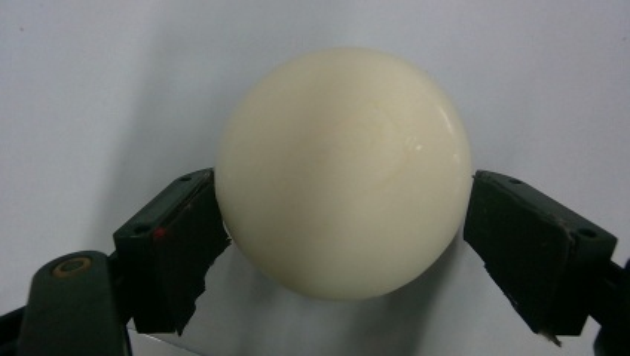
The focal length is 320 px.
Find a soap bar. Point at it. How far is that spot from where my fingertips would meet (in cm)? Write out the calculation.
Where the fingertips would meet: pixel (344, 196), depth ≈ 11.2 cm
Soap bar: pixel (343, 181), depth ≈ 7.6 cm
Ahead = object depth - fingertip depth = 7.6 - 11.2 = -3.6 cm
Right of the fingertips ≈ -0.4 cm
Down from the fingertips ≈ -0.6 cm
Straight-line distance = √(ahead² + right² + down²) = √((-3.6)² + (-0.4)² + (-0.6)²) = 3.7 cm
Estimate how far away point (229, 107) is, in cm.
11.5
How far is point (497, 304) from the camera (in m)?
0.107
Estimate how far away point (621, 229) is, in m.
0.103
